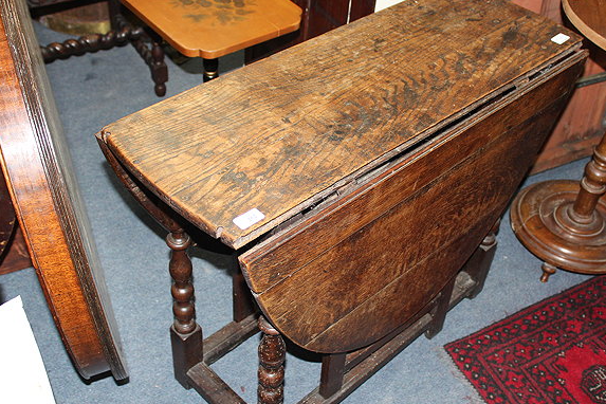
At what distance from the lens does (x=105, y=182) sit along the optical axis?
2.85 m

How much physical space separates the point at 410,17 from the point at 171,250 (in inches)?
37.2

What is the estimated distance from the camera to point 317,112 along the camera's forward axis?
1686mm

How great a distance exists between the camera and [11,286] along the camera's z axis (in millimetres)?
2477

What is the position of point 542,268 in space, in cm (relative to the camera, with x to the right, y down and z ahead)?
(89, 25, 265)

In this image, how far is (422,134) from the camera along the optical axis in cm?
166

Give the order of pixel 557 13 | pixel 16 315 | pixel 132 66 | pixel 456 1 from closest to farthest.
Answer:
pixel 16 315, pixel 456 1, pixel 557 13, pixel 132 66

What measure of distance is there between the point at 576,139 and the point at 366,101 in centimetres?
170

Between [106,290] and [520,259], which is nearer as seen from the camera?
[106,290]

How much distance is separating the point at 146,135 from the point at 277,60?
1.49 ft

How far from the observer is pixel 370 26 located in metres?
2.02

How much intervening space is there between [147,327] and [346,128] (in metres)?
1.12

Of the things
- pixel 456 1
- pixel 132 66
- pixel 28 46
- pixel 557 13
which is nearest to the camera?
pixel 28 46

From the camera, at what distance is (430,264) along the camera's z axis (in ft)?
6.42

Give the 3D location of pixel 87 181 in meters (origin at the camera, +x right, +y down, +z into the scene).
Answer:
(-0.85, -0.08, 2.85)

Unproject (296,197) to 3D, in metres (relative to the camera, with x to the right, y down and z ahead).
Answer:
(-0.01, -0.01, 1.47)

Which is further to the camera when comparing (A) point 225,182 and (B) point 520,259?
(B) point 520,259

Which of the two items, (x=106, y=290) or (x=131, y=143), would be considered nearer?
(x=131, y=143)

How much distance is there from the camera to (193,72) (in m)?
3.42

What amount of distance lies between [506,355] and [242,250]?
3.24ft

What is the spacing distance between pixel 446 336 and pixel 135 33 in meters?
2.01

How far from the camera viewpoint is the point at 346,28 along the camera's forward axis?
6.58 feet

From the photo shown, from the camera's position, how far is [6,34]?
1241 mm
